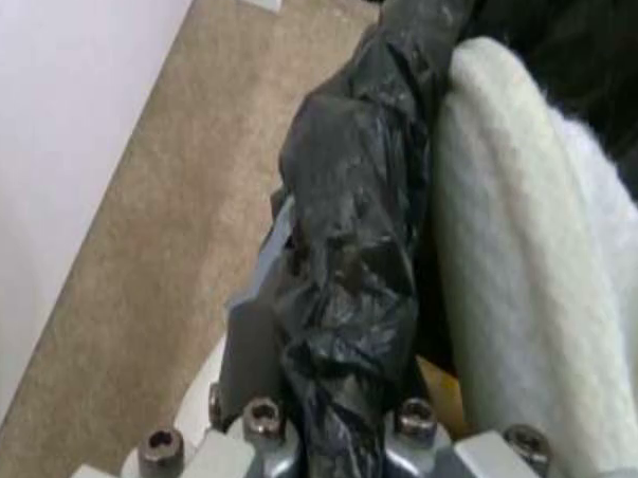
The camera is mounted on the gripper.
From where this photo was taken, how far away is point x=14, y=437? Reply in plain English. The depth is 18 inches.
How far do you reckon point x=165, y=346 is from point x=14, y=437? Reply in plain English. I get 6 inches.
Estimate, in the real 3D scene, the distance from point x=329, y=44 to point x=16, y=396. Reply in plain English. Roughly 25 inches.
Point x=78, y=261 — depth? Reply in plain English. Point x=78, y=261 sits about 22 inches away.
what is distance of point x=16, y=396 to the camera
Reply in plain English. That's 18 inches.
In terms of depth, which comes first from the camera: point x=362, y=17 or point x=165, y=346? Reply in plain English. Point x=165, y=346 is nearer.
